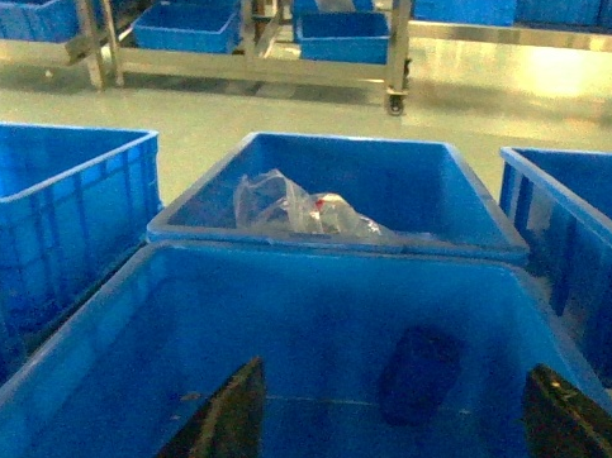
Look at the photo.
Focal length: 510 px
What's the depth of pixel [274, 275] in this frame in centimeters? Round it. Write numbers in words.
forty-five centimetres
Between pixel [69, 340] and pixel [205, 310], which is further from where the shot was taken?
pixel [205, 310]
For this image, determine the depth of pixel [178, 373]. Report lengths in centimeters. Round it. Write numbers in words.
forty-eight centimetres
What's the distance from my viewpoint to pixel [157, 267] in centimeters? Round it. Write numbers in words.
forty-four centimetres
